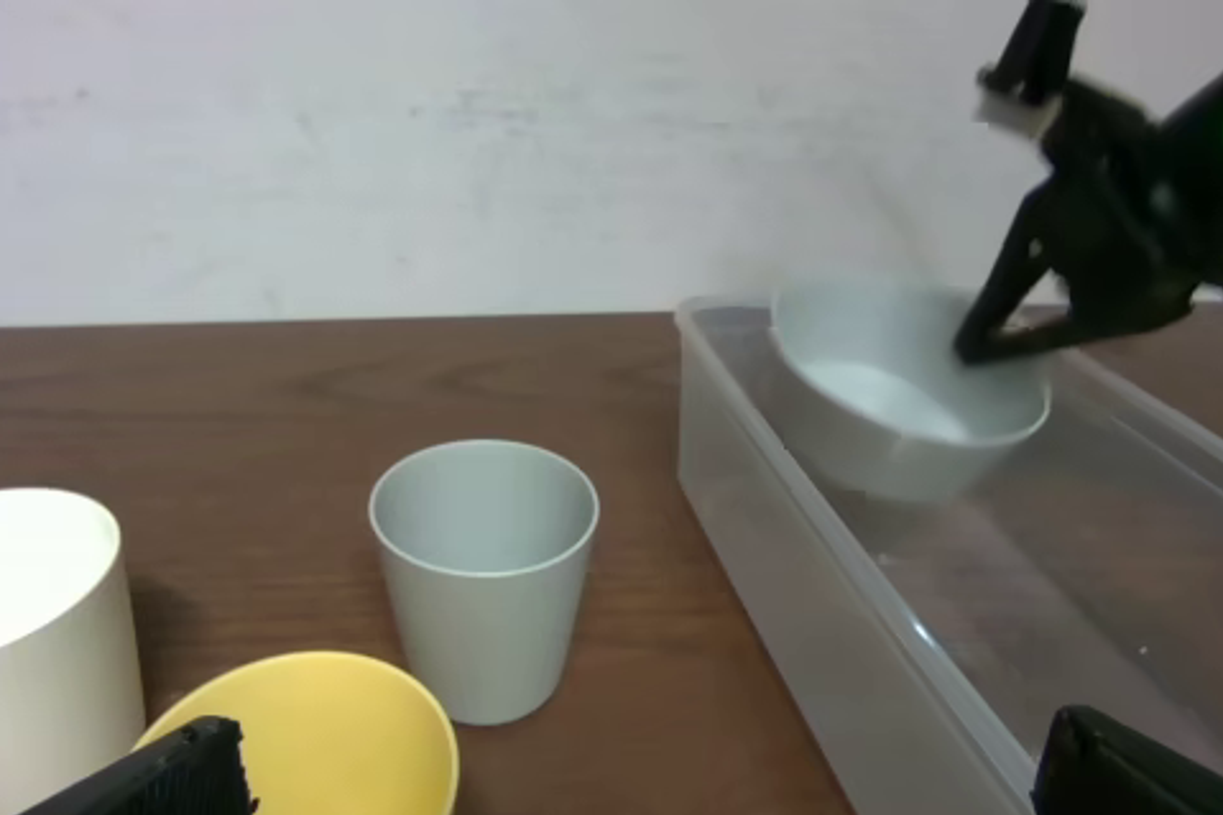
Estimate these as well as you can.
### If the image is rotated 180 degrees, which side of the yellow cup @ (351, 762) does the white cup @ (16, 642) end up on: left or right? Answer in JSON.
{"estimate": "right"}

### If the white cup @ (16, 642) and the yellow cup @ (351, 762) were both pushed rightward across the camera's view, which of the yellow cup @ (351, 762) or the white cup @ (16, 642) would be in the lead? Answer in JSON.
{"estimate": "the yellow cup"}

### Would the NumPy slice img[:, :img.shape[1] // 2] include the white bowl @ (917, 397)? Answer in JSON.
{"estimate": "no"}

